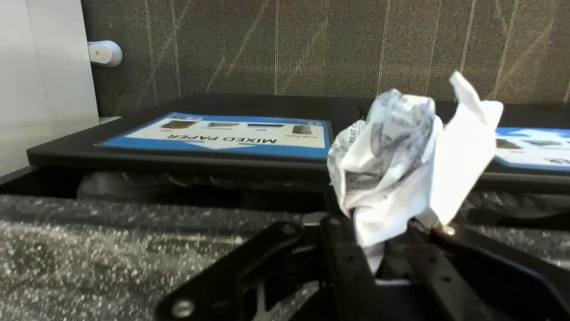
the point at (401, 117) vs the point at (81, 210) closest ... the point at (401, 117)
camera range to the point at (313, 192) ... 0.373 m
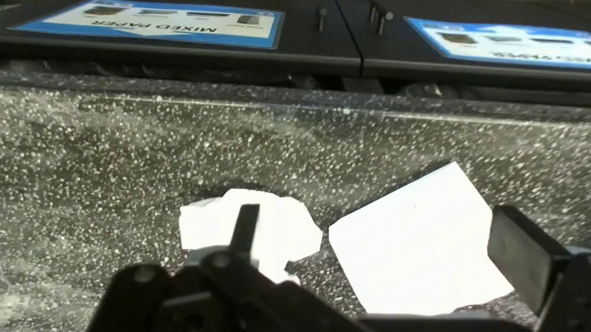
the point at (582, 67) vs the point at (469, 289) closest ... the point at (469, 289)
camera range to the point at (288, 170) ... 0.305 m
